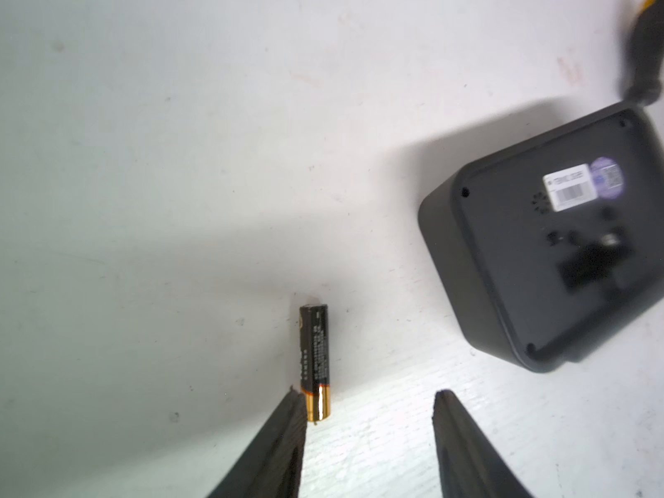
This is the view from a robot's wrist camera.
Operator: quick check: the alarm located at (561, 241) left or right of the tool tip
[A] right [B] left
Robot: A
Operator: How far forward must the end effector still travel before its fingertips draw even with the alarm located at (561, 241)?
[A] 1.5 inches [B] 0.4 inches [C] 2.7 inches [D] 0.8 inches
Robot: C
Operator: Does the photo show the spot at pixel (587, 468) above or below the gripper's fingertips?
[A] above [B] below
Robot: B
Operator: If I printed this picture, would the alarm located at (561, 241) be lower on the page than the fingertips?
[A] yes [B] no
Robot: B
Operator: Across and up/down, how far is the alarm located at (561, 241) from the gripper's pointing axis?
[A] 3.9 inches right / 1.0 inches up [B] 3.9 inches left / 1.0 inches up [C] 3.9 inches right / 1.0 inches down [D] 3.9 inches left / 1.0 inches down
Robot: A
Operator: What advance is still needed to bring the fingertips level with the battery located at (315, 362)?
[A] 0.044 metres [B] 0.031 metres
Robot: B
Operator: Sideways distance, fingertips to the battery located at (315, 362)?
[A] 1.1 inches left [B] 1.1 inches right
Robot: A
